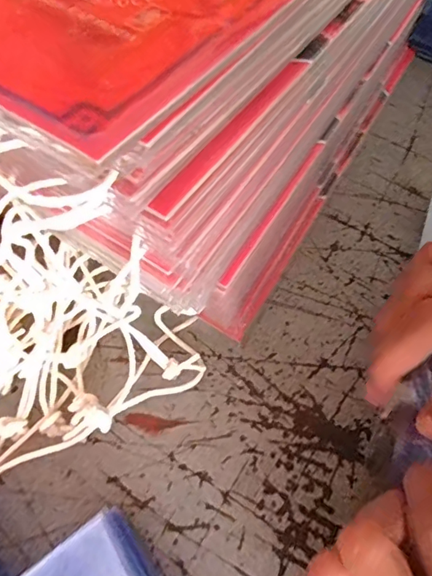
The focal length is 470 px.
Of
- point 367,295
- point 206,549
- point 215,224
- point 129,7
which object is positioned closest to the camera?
point 129,7

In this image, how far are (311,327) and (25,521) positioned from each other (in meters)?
0.144

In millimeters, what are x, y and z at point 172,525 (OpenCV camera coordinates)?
(-15, 92, 217)

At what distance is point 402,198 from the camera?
0.255m

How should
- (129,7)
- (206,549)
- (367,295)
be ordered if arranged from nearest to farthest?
(129,7) → (206,549) → (367,295)

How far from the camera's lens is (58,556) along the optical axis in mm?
189

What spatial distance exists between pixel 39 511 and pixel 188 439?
0.213 feet

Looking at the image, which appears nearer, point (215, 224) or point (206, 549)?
point (215, 224)

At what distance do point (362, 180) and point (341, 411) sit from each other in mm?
128

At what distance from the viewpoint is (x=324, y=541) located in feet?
0.681

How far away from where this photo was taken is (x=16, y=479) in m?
0.233

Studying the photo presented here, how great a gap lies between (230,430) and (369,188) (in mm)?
148

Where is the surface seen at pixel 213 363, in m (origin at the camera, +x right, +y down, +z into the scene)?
(0.001, 0.033, 0.237)

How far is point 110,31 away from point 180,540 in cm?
19.4

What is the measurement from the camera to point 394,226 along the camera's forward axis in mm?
250

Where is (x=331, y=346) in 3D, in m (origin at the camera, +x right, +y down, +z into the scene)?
(0.058, 0.026, 0.233)

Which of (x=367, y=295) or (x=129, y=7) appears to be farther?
(x=367, y=295)

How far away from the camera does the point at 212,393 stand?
0.233 meters

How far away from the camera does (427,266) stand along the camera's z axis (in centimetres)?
18.0

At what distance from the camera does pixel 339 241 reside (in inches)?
9.87

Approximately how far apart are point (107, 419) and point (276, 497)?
0.078 meters

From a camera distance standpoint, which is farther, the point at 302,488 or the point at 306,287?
the point at 306,287

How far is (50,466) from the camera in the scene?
23.3 centimetres
